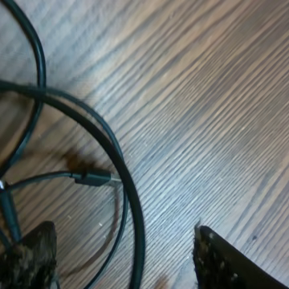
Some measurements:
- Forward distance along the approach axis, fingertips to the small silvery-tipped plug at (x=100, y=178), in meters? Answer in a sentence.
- The axial distance from the jaws to the small silvery-tipped plug at (x=100, y=178) is 0.074 meters.
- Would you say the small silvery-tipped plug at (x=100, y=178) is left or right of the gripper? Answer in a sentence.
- In the photo, the small silvery-tipped plug at (x=100, y=178) is found to the left of the gripper.
